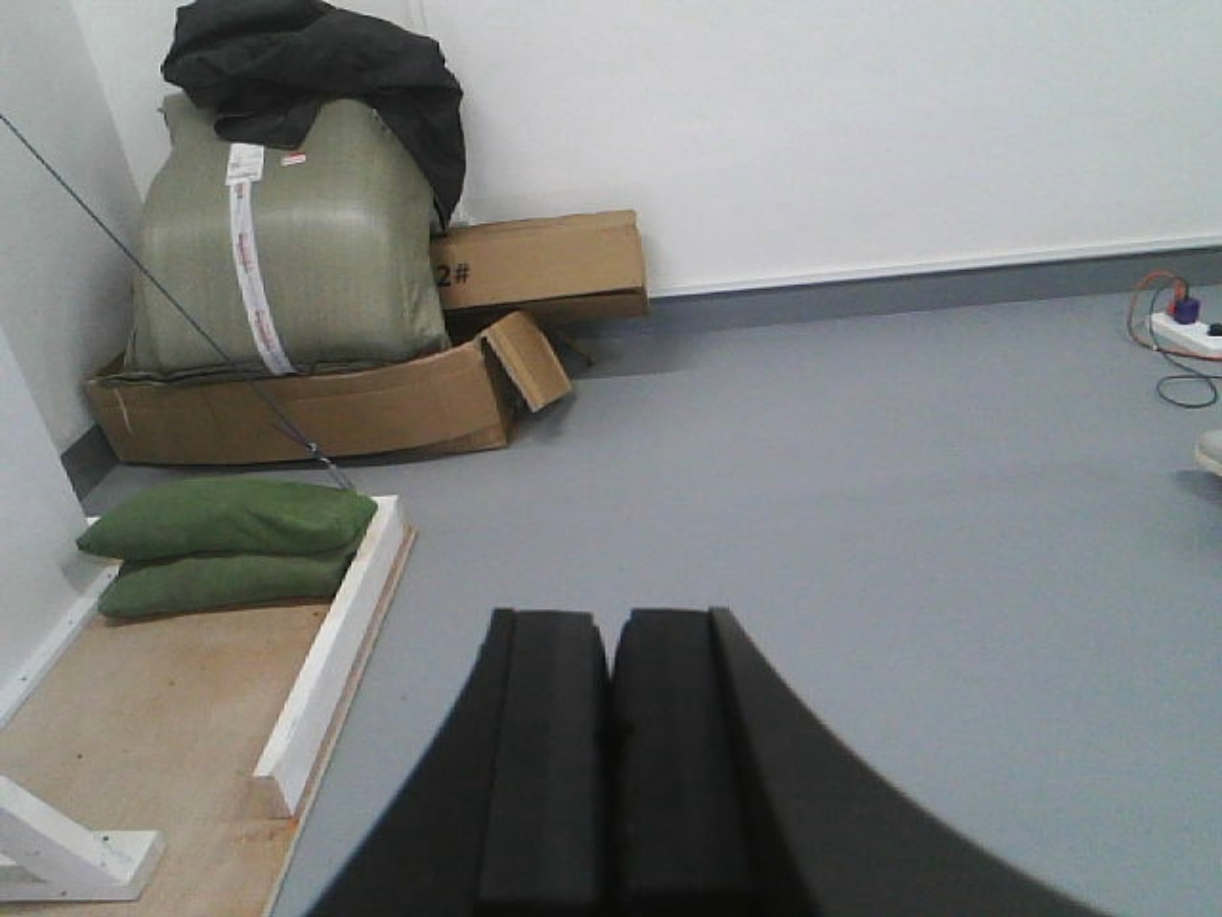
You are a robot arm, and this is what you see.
The real-world width of the green sack at (197,514) is close to 0.14 meters.
Lengthwise, the green sack at (197,514) comes in at around 0.46 meters.
The camera is separated from the green sack at (197,514) by 1.59 meters.
